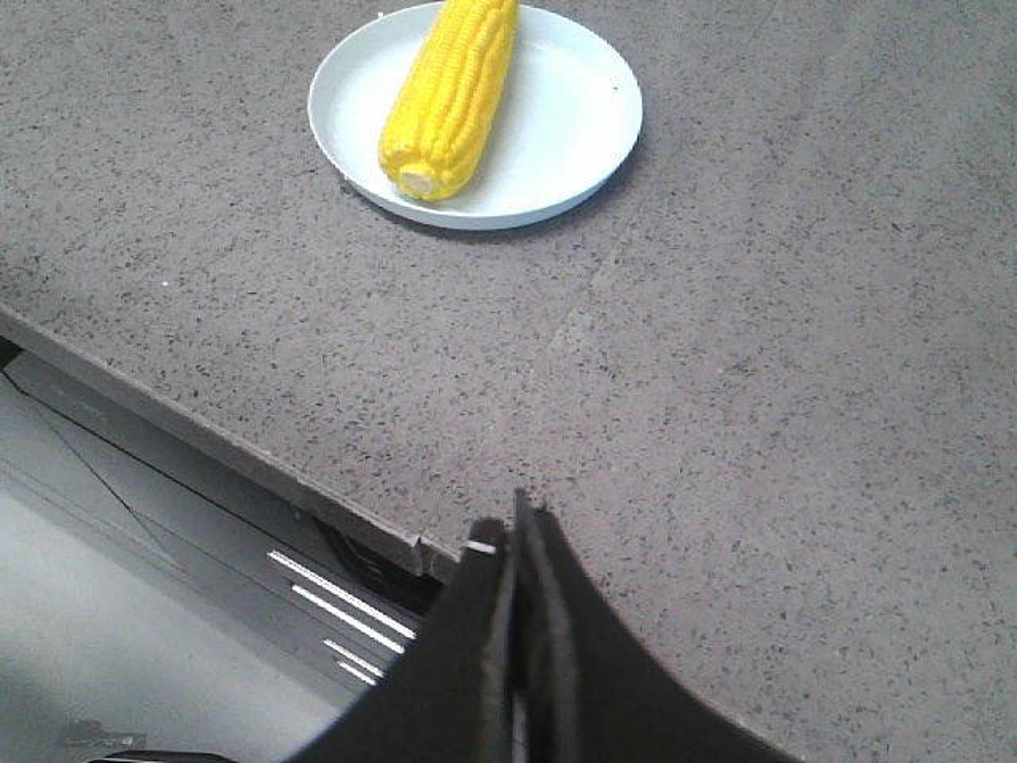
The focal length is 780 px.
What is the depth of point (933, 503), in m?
0.33
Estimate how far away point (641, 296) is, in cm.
38.8
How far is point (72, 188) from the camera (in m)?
0.42
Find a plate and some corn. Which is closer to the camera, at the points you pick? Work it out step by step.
Plate: at (569, 112), depth ≈ 45.9 cm
Corn: at (436, 131), depth ≈ 38.3 cm
Depths: 38.3 < 45.9
Closer: corn
